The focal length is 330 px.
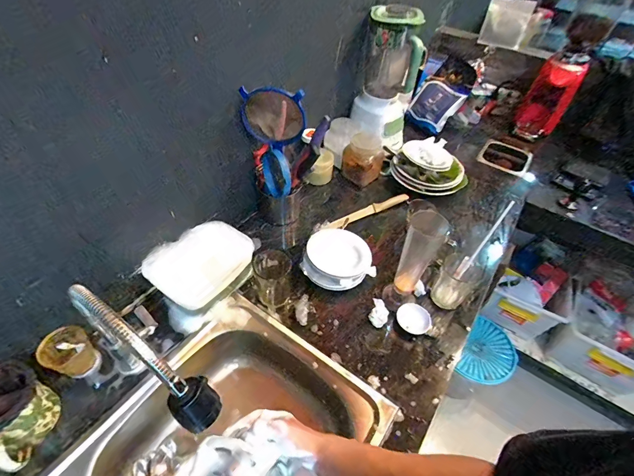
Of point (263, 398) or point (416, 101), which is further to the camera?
point (416, 101)

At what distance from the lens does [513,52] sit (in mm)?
1261

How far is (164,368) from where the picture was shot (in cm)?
36.0

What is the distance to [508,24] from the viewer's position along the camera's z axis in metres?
1.201

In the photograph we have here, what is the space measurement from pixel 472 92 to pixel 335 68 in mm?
522

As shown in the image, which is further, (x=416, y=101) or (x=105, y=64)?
(x=416, y=101)

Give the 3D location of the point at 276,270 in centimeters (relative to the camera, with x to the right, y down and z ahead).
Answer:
(-8.5, 7.0, 70.7)

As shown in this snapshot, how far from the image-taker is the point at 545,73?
1.140m

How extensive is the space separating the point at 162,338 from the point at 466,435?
58.77 inches

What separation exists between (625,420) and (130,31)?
206.1 centimetres

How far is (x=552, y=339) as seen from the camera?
1.404 meters

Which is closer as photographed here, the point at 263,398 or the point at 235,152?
the point at 263,398

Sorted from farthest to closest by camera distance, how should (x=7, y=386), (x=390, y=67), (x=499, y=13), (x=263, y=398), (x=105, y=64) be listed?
(x=499, y=13) > (x=390, y=67) > (x=263, y=398) > (x=105, y=64) > (x=7, y=386)

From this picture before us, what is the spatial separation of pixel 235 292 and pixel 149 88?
442mm

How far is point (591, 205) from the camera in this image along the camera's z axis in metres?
1.002

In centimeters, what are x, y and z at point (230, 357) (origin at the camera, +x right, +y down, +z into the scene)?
(-19.0, 26.2, 73.3)

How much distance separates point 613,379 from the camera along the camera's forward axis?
1.320m

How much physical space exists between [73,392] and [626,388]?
1.833 metres

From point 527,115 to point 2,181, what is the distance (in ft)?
5.234

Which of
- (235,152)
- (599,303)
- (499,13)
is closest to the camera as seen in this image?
(235,152)

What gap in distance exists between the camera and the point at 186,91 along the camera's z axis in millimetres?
686

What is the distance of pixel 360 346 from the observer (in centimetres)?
67.0

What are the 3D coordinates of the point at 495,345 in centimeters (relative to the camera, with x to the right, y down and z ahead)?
(71.7, 42.9, 133.6)
